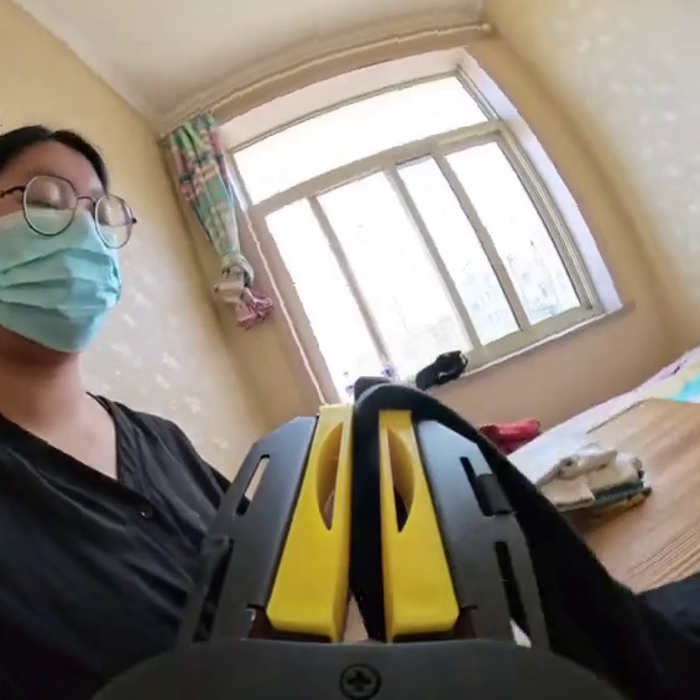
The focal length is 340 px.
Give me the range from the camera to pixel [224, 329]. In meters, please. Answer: 1.809
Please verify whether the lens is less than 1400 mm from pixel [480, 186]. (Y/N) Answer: N
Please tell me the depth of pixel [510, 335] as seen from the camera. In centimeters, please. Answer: 187.6
